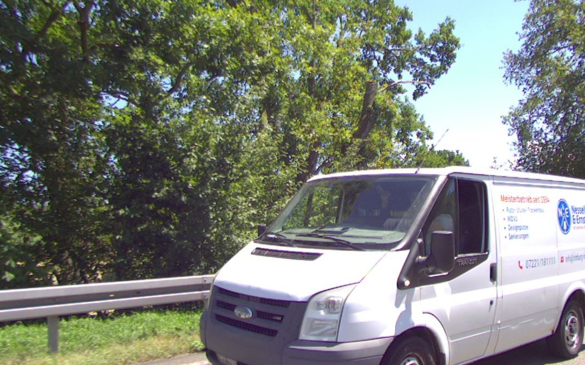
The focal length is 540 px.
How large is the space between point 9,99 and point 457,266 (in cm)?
816

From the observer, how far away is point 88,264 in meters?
10.3

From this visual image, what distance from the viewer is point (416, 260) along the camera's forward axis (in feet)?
13.4

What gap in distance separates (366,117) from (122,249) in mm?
12977

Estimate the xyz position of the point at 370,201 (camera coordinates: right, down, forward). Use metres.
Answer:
(0.91, 0.22, 6.28)

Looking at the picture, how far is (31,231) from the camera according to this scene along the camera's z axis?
9.35 metres

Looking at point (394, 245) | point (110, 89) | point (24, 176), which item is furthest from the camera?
point (24, 176)

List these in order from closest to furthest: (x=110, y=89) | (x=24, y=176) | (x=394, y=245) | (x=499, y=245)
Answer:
(x=394, y=245) < (x=499, y=245) < (x=110, y=89) < (x=24, y=176)

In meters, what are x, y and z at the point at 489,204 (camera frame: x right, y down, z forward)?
(1.87, 0.20, 5.11)

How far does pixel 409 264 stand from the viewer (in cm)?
405

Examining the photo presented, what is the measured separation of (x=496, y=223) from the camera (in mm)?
5021

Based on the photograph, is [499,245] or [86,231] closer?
[499,245]

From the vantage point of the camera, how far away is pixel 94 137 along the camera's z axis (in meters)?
10.9

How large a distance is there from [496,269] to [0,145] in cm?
900

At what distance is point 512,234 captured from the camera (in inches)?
193

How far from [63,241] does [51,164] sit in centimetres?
151

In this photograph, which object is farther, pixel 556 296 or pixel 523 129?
pixel 523 129

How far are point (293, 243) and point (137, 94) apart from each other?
21.9 ft

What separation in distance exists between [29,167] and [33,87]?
2.33 m

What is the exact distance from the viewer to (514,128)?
3457 centimetres

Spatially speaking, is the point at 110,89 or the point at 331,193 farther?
the point at 110,89

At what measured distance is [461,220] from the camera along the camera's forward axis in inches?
195

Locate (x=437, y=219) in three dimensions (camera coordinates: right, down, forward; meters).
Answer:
(1.16, 0.29, 4.30)
